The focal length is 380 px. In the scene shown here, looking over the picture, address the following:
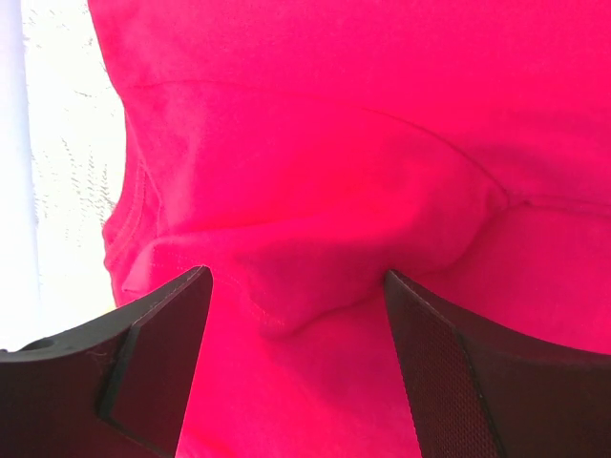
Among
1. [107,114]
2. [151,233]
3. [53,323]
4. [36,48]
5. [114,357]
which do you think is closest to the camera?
[114,357]

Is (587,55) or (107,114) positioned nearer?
(587,55)

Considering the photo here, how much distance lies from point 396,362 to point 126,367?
0.398 feet

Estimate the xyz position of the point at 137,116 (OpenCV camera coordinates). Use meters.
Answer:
(-0.096, -0.069, 0.223)

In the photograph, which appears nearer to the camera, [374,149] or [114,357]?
[114,357]

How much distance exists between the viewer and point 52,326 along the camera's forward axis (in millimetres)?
351

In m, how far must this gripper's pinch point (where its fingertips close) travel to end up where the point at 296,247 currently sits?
0.015

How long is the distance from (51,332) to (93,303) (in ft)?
0.304

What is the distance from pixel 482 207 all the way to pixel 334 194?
0.059 meters

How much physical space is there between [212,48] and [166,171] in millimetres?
73

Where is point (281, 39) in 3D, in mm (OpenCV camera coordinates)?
(-8, -87, 168)

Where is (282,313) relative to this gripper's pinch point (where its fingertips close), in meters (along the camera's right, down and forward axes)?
(-0.006, 0.020, 0.026)

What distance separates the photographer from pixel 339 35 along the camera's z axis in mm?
154

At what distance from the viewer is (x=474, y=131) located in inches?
5.28

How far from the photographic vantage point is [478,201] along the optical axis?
0.447 ft

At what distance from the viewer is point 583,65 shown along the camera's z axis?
0.116m

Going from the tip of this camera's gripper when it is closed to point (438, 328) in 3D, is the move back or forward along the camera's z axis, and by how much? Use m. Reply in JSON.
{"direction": "back", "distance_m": 0.058}

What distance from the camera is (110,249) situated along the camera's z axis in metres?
0.258

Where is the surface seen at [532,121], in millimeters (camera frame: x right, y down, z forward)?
(79, -38, 126)

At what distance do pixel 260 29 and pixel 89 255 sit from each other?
22.3 centimetres

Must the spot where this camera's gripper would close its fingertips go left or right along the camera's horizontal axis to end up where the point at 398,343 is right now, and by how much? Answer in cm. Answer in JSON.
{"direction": "right", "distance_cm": 3.5}

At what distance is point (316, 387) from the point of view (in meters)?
0.187

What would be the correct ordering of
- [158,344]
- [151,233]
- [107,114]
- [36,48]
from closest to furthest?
[158,344], [151,233], [107,114], [36,48]

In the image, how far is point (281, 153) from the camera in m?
0.175

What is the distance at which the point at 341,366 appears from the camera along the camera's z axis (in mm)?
178

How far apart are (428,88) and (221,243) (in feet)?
0.364
